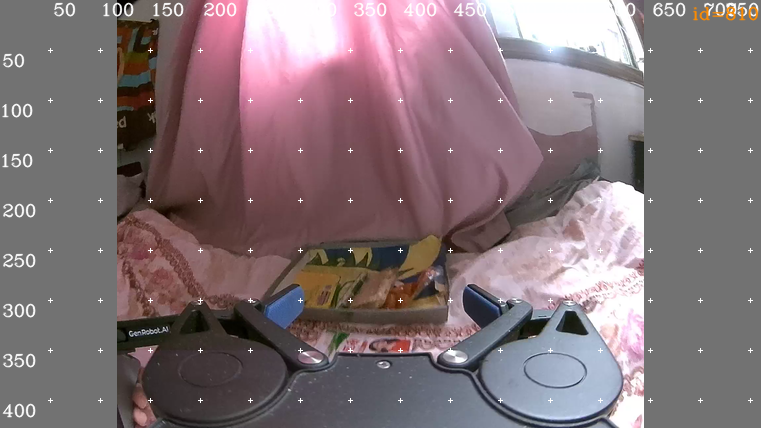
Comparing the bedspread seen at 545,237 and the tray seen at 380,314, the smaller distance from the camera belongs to the tray.
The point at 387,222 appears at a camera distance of 0.632 metres.
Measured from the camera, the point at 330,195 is 0.704 metres away.
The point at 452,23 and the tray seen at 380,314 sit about 0.667 metres from each other.
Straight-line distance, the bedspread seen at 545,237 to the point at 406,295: 0.327 metres.
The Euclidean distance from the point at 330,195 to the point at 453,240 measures 0.367 metres.
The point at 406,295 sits 0.407 metres from the camera.
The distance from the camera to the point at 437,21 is 0.447 metres.
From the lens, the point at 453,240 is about 0.577 metres away.
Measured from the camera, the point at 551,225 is 0.488 metres away.
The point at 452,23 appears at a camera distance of 0.438 metres.
